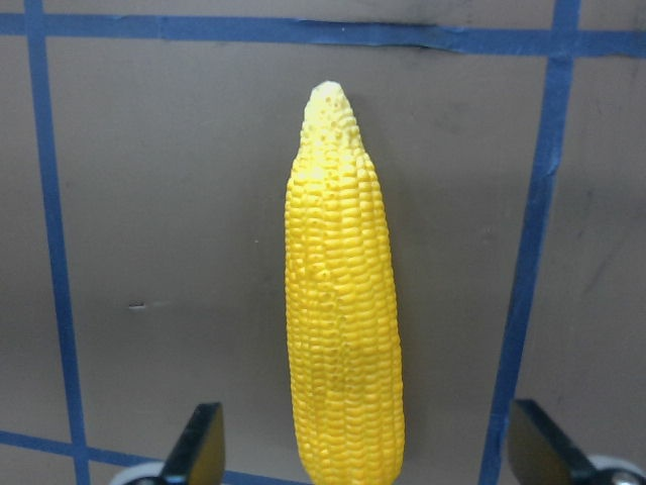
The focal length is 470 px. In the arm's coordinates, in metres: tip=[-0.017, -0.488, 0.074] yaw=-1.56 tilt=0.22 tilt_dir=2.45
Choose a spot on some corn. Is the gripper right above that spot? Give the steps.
Corn: at (344, 349)
Going straight down, the gripper lands at: (367, 362)
Offset right in the picture ~ -0.010 m
Offset up in the picture ~ 0.007 m
Picture right, in the arm's axes = (cos(yaw), sin(yaw)) = (cos(-1.56), sin(-1.56)) = (0.011, -1.000)
Picture up, in the arm's axes = (-sin(yaw), cos(yaw)) = (1.000, 0.011)
Move = offset right * picture right + offset up * picture up = -0.010 * (0.011, -1.000) + 0.007 * (1.000, 0.011) = (0.007, 0.010) m
Goal = tip + move = (-0.017, -0.488) + (0.007, 0.010) = (-0.010, -0.478) m
Distance to move = sqrt(0.007**2 + 0.010**2) = 0.012 m
Lined up (within 0.02 m)? 0.012 < 0.02, so yes
